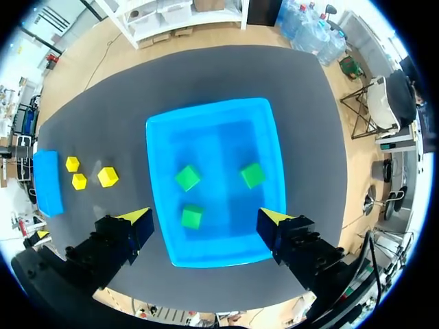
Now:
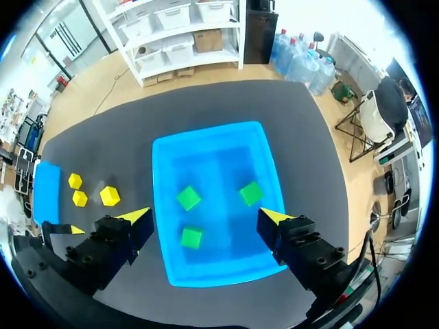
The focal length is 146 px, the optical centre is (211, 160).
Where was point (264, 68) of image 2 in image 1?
[269, 30]
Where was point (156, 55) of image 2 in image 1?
[151, 16]
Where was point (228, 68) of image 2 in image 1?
[229, 27]
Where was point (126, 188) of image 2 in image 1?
[124, 167]
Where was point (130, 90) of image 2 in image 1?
[125, 53]
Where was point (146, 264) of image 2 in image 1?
[149, 242]
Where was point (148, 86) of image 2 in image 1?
[143, 47]
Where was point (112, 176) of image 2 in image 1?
[109, 155]
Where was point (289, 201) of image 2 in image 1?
[291, 184]
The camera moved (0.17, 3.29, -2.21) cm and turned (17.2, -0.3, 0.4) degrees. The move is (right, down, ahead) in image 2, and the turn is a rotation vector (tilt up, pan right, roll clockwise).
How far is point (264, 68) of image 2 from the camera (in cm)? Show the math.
Same point in image 1: (269, 30)
Lens distortion: too large to triangulate
Depth ≈ 127.7 cm
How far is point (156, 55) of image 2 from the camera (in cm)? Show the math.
Same point in image 1: (151, 16)
Lens distortion: too large to triangulate
Depth ≈ 102.9 cm
